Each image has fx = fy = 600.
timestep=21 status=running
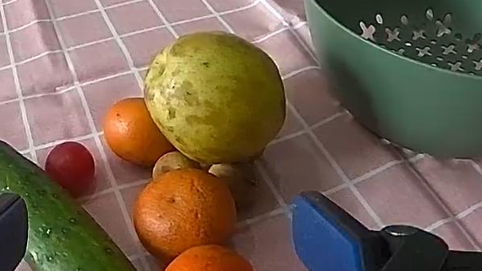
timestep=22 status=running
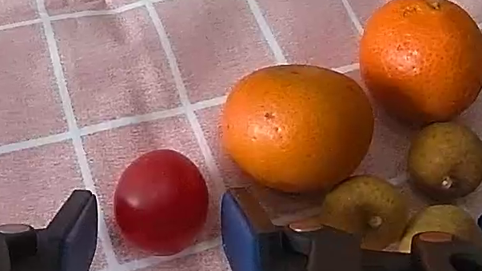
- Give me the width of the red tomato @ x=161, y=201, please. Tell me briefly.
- Something like 2.6 cm.
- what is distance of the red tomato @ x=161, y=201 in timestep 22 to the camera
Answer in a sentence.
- The camera is 15.5 cm from the red tomato @ x=161, y=201 in timestep 22.
